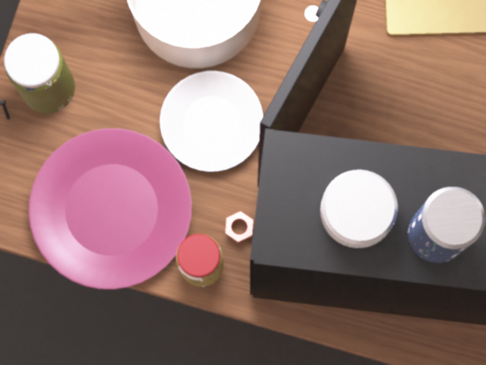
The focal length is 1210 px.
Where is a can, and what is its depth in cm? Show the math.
Position in the image: (446, 224)
Opposite edges: (424, 203), (468, 246)
Size in the image = √((468 − 424)² + (246 − 203)²) = 62 px
Real size ≈ 6.4 cm
Depth = focal length × real size / size in the image = 1210 × 6.4 / 62 = 124.9 cm
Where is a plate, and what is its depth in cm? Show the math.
Position in the image: (110, 208)
Opposite edges: (29, 208), (190, 208)
Size in the image = 190 − 29 = 161 px
Real size ≈ 23.9 cm
Depth = focal length × real size / size in the image = 1210 × 23.9 / 161 = 179.6 cm
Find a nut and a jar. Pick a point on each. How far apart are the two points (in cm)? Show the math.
Nut: pixel (235, 218), depth ≈ 178.1 cm
Jar: pixel (39, 73), depth ≈ 168.7 cm
Offset across the image ≈ 34.1 cm
Depth offset = 178.1 − 168.7 = 9.4 cm
Straight-line distance = √(offset across the image² + depth offset²) = √(34.1² + 9.4²) = 35.4 cm
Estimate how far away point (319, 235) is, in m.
1.385
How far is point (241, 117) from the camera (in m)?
1.825
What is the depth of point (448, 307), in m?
1.592
